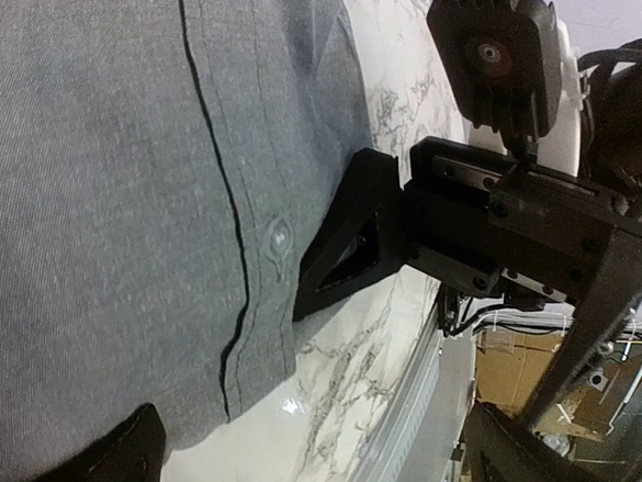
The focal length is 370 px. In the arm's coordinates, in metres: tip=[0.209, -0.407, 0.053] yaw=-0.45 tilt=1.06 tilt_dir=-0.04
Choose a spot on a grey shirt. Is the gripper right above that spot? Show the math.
Grey shirt: pixel (161, 124)
Spot straight below the gripper: (211, 393)
Offset right in the image ≈ -0.017 m
Offset up in the image ≈ 0.084 m
Image right, in the arm's axes = (cos(yaw), sin(yaw)) = (cos(-0.45), sin(-0.45)) = (0.900, -0.435)
Image up, in the arm's axes = (-sin(yaw), cos(yaw)) = (0.435, 0.900)
Move = offset right * image right + offset up * image up = -0.017 * (0.900, -0.435) + 0.084 * (0.435, 0.900) = (0.021, 0.083) m
Goal = tip + move = (0.209, -0.407) + (0.021, 0.083) = (0.230, -0.324) m
Distance to move = sqrt(0.021^2 + 0.083^2) = 0.086 m
Lined up (within 0.02 m)? 0.086 >= 0.02, so no
